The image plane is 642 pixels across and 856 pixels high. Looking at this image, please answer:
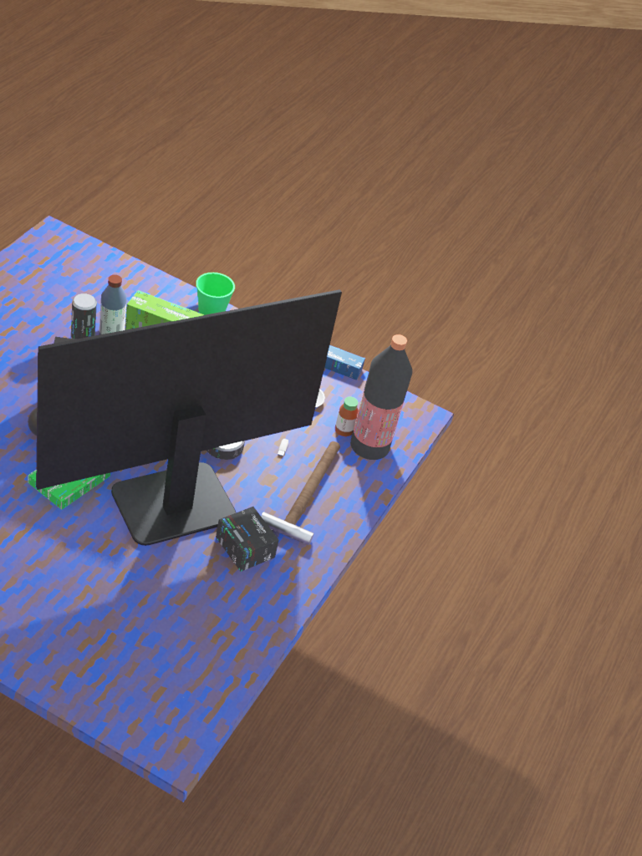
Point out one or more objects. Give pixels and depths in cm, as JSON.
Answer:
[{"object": "box", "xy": [247, 538], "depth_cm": 249.0}, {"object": "bottle", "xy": [382, 401], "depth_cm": 265.2}]

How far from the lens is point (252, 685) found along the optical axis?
2326 millimetres

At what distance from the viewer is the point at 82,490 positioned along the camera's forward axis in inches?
100.69

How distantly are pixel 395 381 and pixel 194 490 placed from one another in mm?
464

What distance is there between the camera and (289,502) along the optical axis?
264.9 centimetres

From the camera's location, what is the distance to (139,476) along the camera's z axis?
2.617 m

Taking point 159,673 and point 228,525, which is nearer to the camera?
point 159,673

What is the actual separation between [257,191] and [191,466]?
2.289 meters

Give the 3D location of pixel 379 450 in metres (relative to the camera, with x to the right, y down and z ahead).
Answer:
(0.127, 0.049, 2.759)

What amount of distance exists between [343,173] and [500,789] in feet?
8.223

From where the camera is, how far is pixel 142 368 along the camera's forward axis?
2.266 m

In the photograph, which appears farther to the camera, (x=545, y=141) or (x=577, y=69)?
(x=577, y=69)

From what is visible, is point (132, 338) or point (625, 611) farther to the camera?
point (625, 611)

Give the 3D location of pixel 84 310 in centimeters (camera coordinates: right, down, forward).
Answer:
(-51.0, -25.3, 276.6)

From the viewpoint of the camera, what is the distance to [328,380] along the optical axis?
292.9cm

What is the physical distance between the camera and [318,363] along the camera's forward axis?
2.476 m

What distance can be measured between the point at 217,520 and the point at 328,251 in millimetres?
2013

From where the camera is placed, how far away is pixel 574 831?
300.1cm
